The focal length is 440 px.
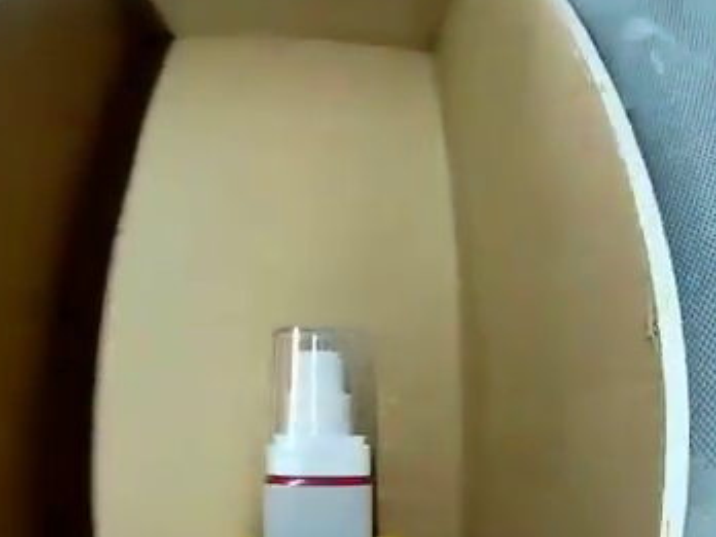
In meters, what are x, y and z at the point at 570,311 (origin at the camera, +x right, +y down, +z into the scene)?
(0.049, 0.008, 0.092)

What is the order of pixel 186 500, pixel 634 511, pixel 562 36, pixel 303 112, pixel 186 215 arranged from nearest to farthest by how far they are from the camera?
pixel 634 511 < pixel 562 36 < pixel 186 500 < pixel 186 215 < pixel 303 112

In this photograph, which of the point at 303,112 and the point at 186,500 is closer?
the point at 186,500

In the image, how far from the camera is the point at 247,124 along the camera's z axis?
0.548 ft

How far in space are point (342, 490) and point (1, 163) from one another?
0.428ft

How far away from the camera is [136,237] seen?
142 mm

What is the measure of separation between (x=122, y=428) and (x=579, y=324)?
135mm

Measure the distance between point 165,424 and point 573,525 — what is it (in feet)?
0.395

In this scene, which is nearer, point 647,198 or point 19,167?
point 647,198

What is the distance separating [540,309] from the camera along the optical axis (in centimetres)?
10.4

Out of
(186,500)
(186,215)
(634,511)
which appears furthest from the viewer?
(186,215)

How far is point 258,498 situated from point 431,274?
99 mm

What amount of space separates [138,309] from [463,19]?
0.557ft

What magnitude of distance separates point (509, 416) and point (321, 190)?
0.337 feet

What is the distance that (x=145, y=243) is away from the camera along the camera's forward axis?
142 mm

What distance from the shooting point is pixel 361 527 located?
94 millimetres

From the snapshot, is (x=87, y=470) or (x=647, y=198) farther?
(x=87, y=470)

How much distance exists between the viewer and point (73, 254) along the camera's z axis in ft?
0.427

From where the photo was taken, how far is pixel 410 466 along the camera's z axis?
0.435ft

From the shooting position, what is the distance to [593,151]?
0.086 m

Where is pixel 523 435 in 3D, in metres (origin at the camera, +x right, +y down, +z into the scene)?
(0.044, 0.042, 0.102)

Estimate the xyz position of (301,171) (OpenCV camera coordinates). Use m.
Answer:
(-0.021, -0.037, 0.163)

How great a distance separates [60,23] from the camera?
10.6 centimetres
